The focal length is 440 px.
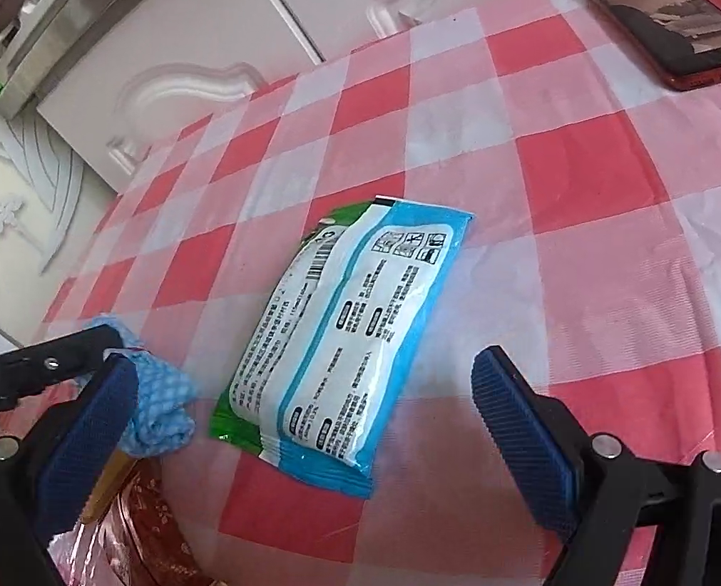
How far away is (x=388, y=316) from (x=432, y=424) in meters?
0.038

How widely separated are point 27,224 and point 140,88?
31.3 cm

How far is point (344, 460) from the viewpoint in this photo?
0.125 metres

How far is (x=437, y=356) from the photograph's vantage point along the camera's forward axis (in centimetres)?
14.5

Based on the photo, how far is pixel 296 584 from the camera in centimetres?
11.8

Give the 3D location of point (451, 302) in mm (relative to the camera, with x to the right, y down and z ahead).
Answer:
(32, 4, 154)

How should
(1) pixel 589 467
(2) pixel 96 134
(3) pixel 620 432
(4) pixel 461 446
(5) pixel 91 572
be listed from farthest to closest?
(2) pixel 96 134 > (5) pixel 91 572 > (4) pixel 461 446 > (3) pixel 620 432 > (1) pixel 589 467

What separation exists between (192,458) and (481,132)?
0.197m

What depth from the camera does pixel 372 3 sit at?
29.7cm

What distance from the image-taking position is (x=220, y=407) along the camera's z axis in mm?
165

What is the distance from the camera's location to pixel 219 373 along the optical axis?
19.1 centimetres

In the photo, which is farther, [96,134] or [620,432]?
[96,134]

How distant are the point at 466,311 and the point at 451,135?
10.1 centimetres

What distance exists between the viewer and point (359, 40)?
1.072 feet

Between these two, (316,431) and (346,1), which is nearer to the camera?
(316,431)

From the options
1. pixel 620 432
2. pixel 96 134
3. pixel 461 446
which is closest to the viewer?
pixel 620 432

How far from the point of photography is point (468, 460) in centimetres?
12.0

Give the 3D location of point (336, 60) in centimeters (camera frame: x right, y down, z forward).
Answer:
(-1.7, -19.3, 32.9)

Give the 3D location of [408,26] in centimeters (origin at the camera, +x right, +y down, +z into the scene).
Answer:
(4.5, -21.5, 30.8)

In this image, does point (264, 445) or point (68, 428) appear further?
point (264, 445)

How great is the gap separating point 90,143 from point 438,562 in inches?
24.07

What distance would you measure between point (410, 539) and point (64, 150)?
718 mm

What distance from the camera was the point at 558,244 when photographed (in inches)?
5.63
